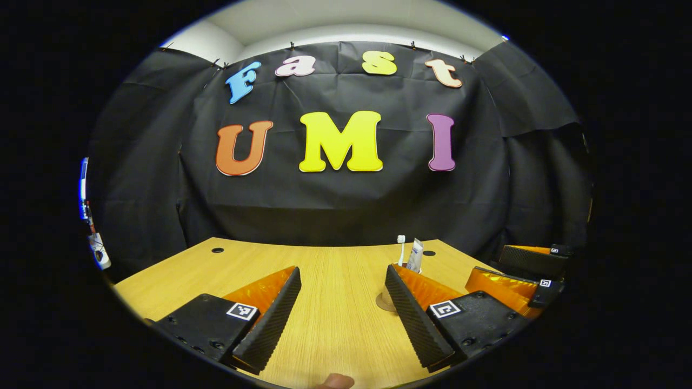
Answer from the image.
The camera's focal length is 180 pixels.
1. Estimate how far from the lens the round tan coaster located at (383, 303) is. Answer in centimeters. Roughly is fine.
It's roughly 32 cm from the lens.
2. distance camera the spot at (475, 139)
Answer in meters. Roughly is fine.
Roughly 0.63 m.
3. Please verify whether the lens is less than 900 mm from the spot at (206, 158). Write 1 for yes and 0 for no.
1
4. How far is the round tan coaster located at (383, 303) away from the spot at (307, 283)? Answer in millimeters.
Around 212 mm.
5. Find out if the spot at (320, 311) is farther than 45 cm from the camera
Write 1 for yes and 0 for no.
0
